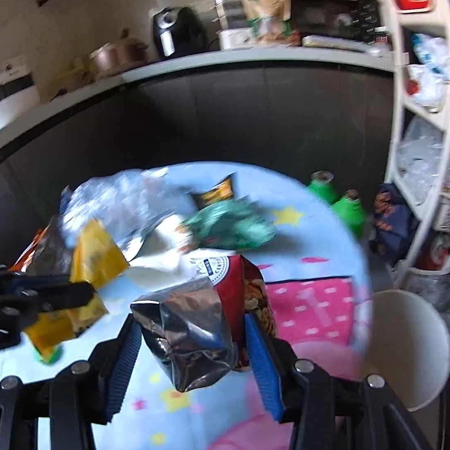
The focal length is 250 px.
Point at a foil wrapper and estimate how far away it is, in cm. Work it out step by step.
Position in the image: (182, 319)
Edges: (150, 349), (227, 323)
Span in the image = √((227 - 150)² + (349 - 323)²) = 81 px
Actual span ≈ 3.9 cm
Distance = focal length · actual span / span in the image = 250 · 3.9 / 81 = 12.0 cm
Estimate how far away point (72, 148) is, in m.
0.767
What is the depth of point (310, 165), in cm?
98.8
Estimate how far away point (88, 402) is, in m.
0.062
